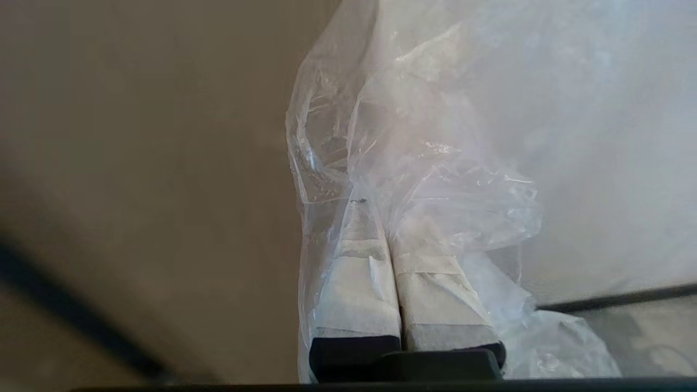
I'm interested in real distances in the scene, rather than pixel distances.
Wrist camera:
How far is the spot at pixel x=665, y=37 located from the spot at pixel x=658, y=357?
0.732 metres
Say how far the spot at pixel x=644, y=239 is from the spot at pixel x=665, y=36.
0.439 metres
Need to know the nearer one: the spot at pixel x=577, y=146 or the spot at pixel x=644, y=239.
the spot at pixel x=577, y=146
